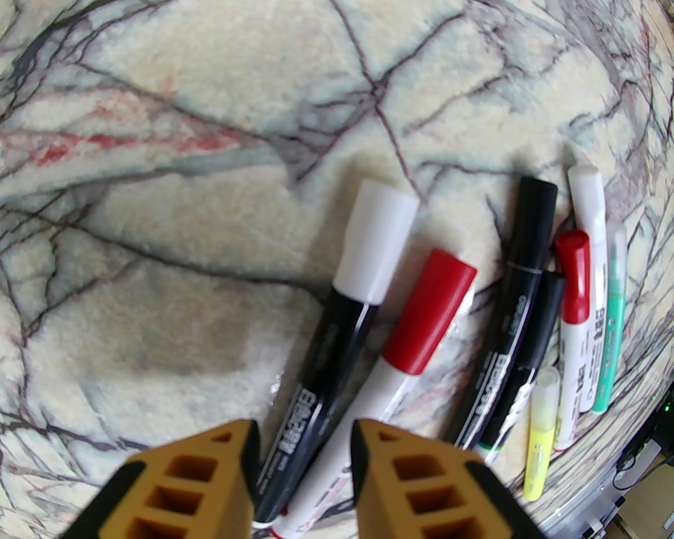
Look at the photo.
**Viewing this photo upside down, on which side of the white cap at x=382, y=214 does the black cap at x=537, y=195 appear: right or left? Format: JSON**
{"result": "left"}

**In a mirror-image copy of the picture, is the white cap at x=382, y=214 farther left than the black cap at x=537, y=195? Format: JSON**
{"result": "no"}

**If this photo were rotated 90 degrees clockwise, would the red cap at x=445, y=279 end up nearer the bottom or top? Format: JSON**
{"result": "bottom"}

